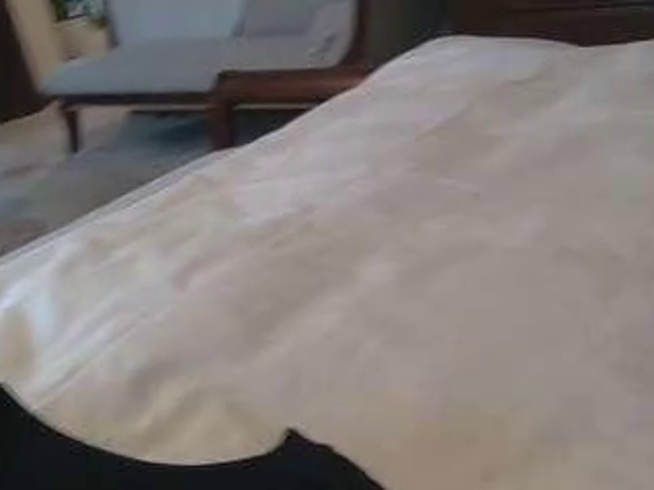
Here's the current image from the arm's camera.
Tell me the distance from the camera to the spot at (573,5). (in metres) ~2.820 metres
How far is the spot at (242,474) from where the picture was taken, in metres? ~0.380 metres
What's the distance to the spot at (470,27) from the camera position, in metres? ~3.055 metres
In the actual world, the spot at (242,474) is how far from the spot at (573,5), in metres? ~2.767 metres
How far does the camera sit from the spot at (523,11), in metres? ~2.921 metres
